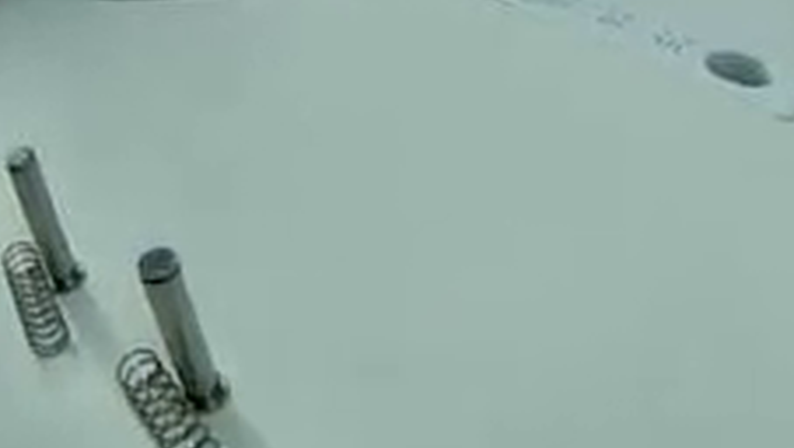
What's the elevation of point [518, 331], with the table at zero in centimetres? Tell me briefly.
Its height is 0.0cm.
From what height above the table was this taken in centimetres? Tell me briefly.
The camera is at 18.5cm.
